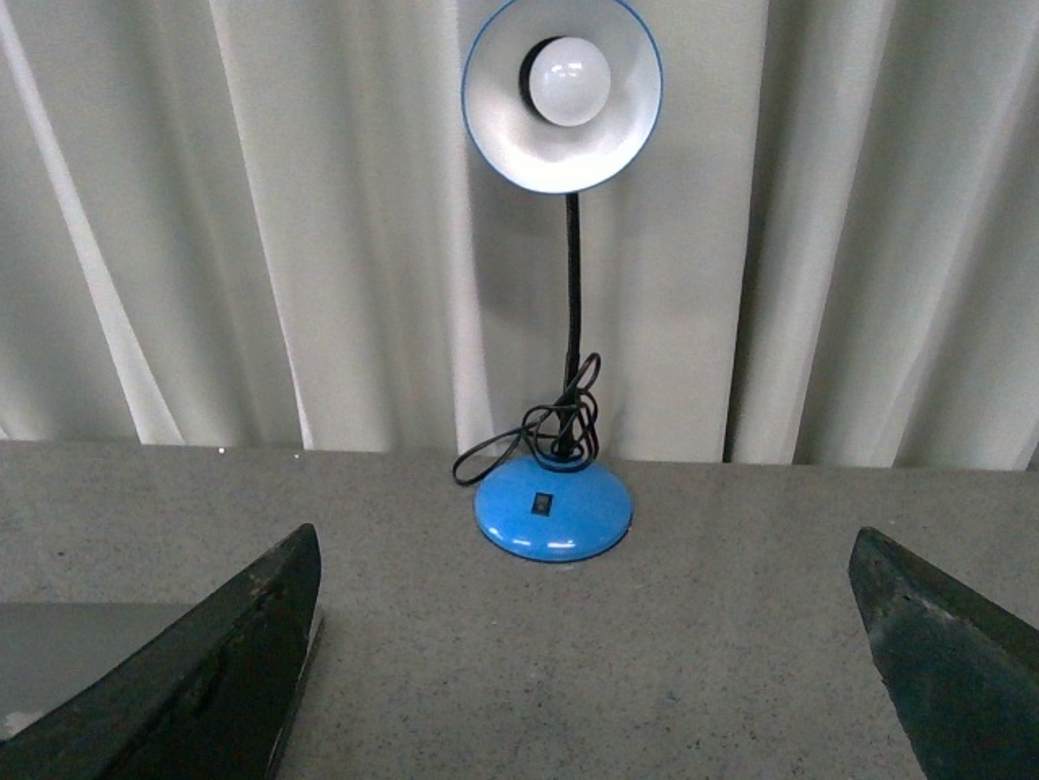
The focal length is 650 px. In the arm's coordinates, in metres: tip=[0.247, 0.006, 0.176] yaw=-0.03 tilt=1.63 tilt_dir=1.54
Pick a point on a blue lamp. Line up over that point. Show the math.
Blue lamp: pixel (554, 507)
Going straight down, the gripper lands: below the picture
Offset right in the picture ≈ 0.014 m
Offset up in the picture ≈ 0.361 m
Picture right, in the arm's axes = (cos(yaw), sin(yaw)) = (cos(-0.03), sin(-0.03)) = (1.000, -0.030)
Picture up, in the arm's axes = (-sin(yaw), cos(yaw)) = (0.030, 1.000)
Move = offset right * picture right + offset up * picture up = 0.014 * (1.000, -0.030) + 0.361 * (0.030, 1.000) = (0.025, 0.361) m
New position = tip + move = (0.247, 0.006) + (0.025, 0.361) = (0.272, 0.367) m
Length of the move = sqrt(0.025^2 + 0.361^2) = 0.362 m
Already lined up (within 0.02 m)? 0.362 >= 0.02, so no
